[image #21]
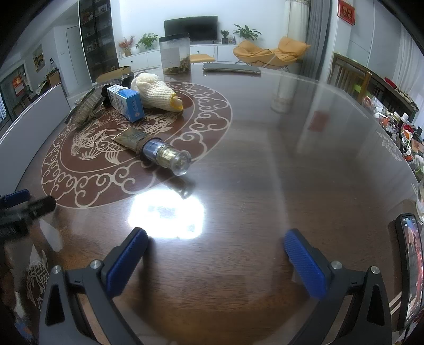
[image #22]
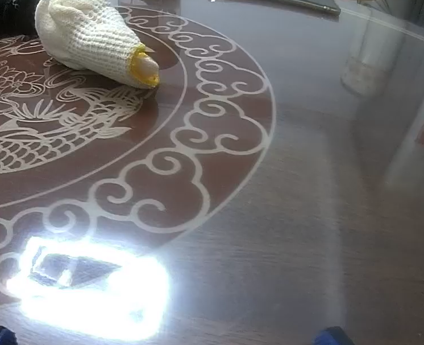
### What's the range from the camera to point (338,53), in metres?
0.297

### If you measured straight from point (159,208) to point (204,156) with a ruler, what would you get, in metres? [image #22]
0.039

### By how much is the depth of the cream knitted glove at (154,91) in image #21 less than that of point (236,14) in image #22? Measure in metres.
0.139

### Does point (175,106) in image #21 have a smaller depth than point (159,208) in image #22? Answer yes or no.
no

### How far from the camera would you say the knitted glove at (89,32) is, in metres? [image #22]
0.188

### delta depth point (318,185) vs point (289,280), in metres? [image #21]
0.051

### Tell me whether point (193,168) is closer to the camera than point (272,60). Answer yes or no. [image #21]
yes

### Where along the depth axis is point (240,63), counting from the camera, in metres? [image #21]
1.791

